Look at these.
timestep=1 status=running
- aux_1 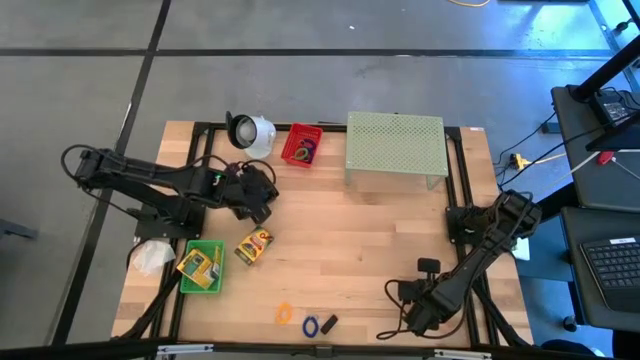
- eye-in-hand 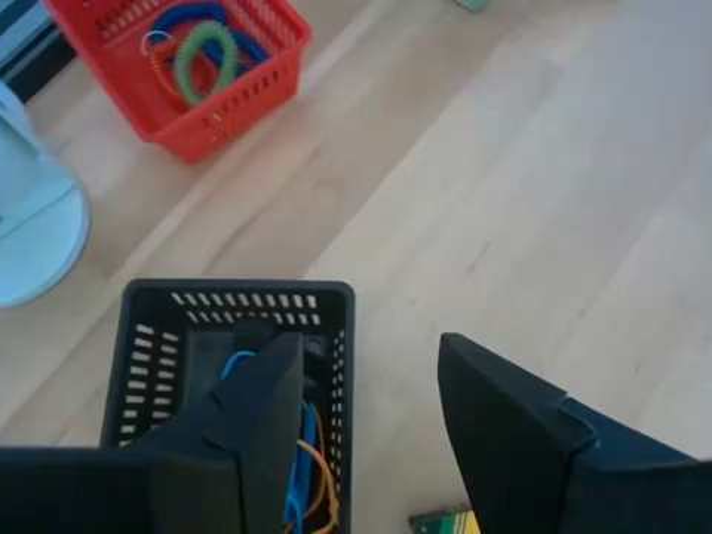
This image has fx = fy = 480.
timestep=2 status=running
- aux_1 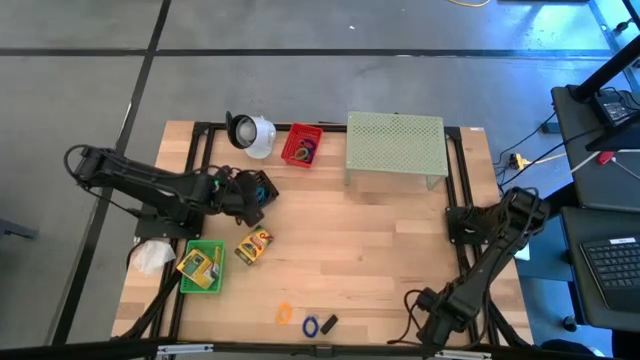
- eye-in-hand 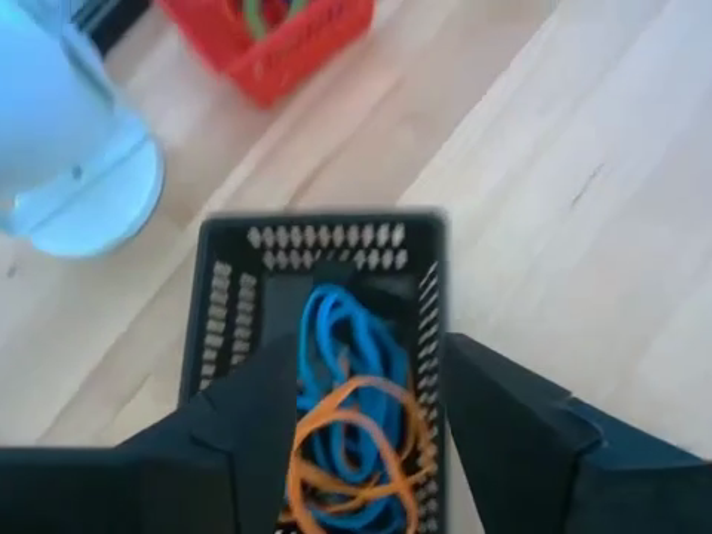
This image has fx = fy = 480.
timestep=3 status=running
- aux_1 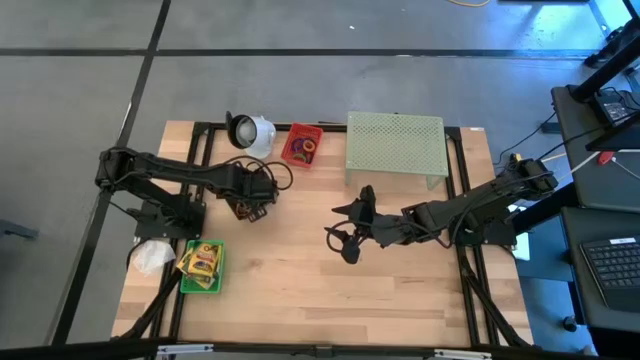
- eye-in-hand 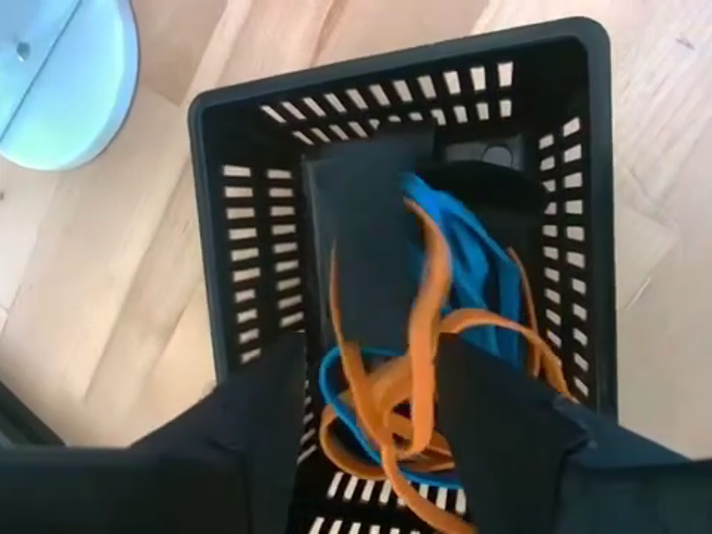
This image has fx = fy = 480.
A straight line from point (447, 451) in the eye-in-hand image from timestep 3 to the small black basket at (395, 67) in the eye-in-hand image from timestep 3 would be 11 centimetres long.
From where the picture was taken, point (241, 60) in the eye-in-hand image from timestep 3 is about 19 centimetres away.
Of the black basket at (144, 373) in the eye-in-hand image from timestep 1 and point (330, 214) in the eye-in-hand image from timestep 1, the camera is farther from point (330, 214) in the eye-in-hand image from timestep 1.
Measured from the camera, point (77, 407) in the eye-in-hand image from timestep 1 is 26 centimetres away.
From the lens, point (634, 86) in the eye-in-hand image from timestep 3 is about 16 centimetres away.
